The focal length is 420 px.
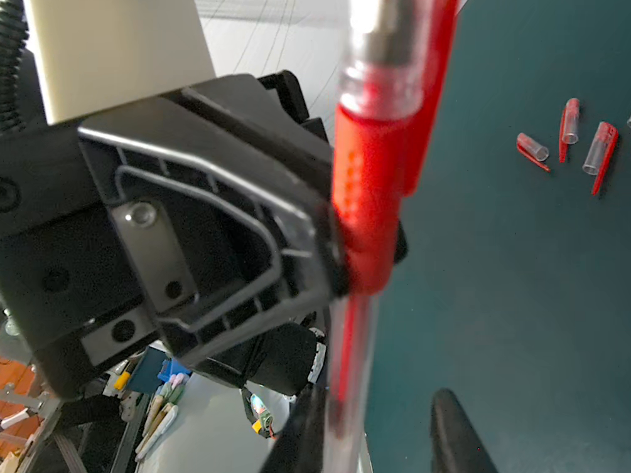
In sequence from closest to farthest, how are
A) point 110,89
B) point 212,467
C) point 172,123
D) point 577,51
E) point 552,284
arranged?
1. point 172,123
2. point 110,89
3. point 552,284
4. point 577,51
5. point 212,467

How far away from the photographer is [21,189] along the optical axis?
11.3 cm

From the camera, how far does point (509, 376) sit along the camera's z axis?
0.258 meters

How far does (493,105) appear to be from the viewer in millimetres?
388

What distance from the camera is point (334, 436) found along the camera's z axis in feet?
0.332

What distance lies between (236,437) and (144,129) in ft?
1.680

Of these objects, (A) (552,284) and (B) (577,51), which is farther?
(B) (577,51)

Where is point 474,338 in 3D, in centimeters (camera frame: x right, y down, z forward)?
(11.2, 6.4, 29.3)

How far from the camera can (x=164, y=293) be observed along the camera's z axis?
12.2cm

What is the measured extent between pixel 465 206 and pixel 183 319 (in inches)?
11.66

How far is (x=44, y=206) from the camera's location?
0.379 ft

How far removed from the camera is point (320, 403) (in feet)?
0.317

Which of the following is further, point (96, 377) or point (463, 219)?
point (463, 219)

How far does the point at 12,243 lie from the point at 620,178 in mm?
293

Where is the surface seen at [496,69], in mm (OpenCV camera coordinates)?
(191, -163, 407)

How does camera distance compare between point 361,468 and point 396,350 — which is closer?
point 361,468

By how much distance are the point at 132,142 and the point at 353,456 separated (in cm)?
8.5

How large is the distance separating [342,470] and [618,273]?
0.199 metres

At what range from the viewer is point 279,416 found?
1.521 ft

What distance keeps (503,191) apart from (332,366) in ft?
0.936

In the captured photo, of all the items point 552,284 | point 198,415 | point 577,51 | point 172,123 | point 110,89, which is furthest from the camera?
point 198,415

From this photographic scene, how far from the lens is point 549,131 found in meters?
0.308

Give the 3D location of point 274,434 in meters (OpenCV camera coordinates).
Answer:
(-0.037, 0.180, 0.460)
